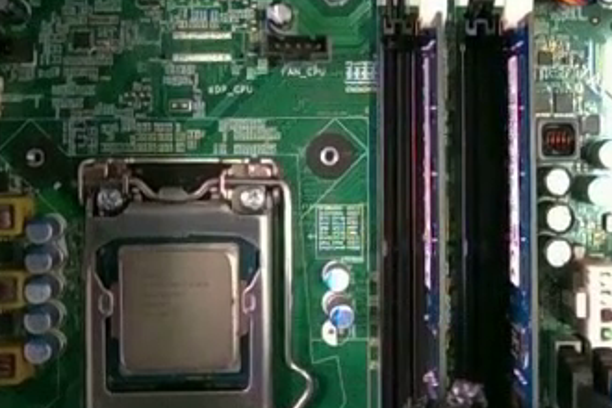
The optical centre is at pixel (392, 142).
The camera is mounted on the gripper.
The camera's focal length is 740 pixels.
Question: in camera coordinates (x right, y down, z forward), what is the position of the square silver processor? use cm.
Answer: (-5.3, 3.7, 18.3)

